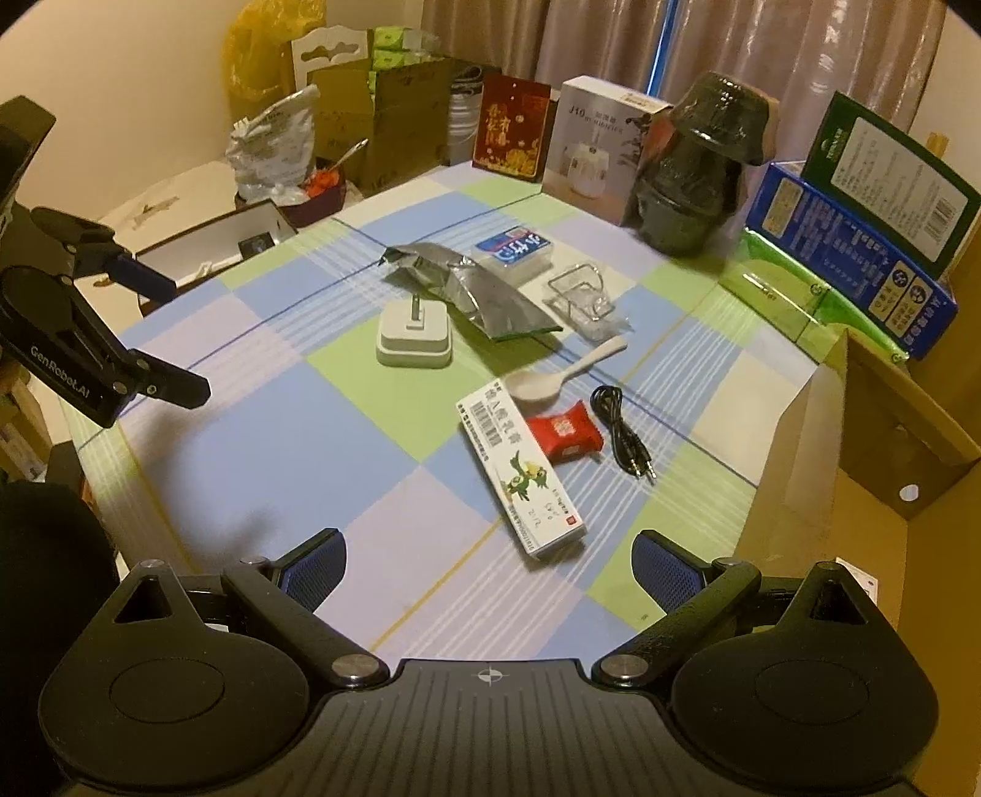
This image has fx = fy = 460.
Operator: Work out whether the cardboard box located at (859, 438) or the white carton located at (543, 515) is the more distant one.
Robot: the cardboard box
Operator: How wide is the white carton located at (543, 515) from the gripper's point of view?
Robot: 3.8 centimeters
